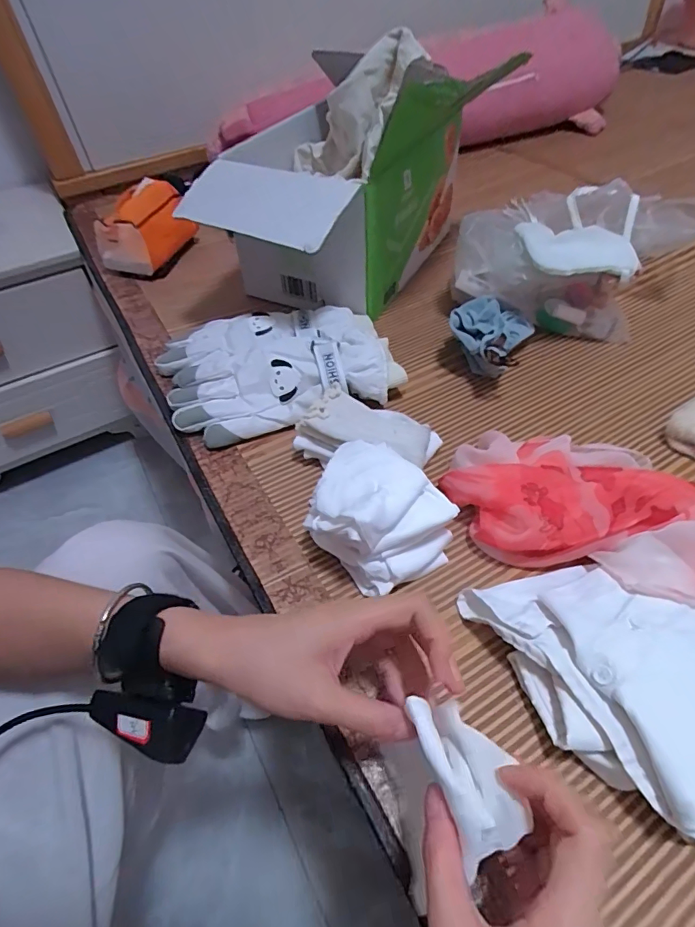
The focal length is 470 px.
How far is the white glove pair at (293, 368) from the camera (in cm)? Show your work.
Opposite edges: (167, 401), (388, 342)
Actual size ≈ 26.4 cm
Apparent size = √((388 − 167)² + (401 − 342)²) = 229 px
Depth = focal length × actual size / apparent size = 470 × 26.4 / 229 = 54.2 cm
